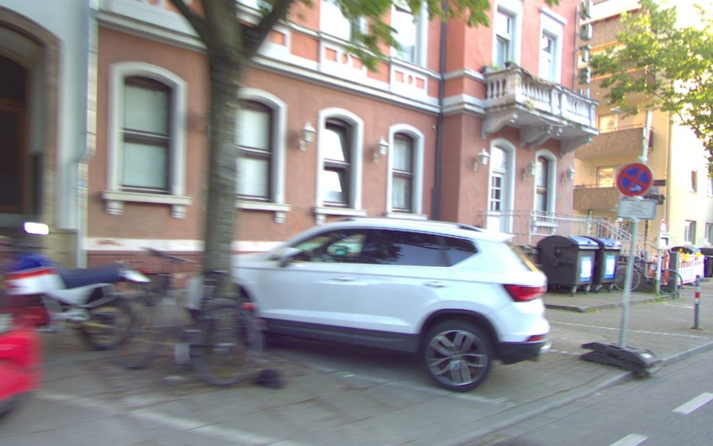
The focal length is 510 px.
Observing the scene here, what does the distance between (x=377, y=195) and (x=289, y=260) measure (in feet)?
24.3

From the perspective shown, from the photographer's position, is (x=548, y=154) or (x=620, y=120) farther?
(x=620, y=120)

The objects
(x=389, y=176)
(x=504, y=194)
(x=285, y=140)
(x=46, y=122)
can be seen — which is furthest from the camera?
(x=504, y=194)

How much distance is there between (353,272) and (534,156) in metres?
12.6

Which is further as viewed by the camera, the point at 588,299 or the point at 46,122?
the point at 588,299

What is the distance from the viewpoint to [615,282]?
14.4m

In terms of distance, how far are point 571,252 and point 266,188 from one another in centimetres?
756

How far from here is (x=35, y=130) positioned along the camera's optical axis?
27.8ft

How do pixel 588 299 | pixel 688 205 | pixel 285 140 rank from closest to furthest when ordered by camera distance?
pixel 285 140 → pixel 588 299 → pixel 688 205

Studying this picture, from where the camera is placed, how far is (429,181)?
14218 mm

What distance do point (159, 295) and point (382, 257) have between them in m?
2.31

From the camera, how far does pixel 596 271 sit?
13.6 m

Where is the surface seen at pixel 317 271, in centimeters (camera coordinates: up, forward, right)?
(-51, 553, -44)

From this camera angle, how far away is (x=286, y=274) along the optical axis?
5.62m

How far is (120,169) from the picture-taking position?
28.6 feet

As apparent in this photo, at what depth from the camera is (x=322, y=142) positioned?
38.0 ft

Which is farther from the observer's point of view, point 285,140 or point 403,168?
point 403,168

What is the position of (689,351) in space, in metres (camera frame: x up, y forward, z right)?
(-1.76, 7.61, 4.69)

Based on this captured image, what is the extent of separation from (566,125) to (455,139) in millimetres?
4290

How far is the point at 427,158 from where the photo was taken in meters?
14.1

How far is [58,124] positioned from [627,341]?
9.35m

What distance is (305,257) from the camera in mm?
5585

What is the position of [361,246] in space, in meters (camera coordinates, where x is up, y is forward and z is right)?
(-0.24, 5.47, 0.05)
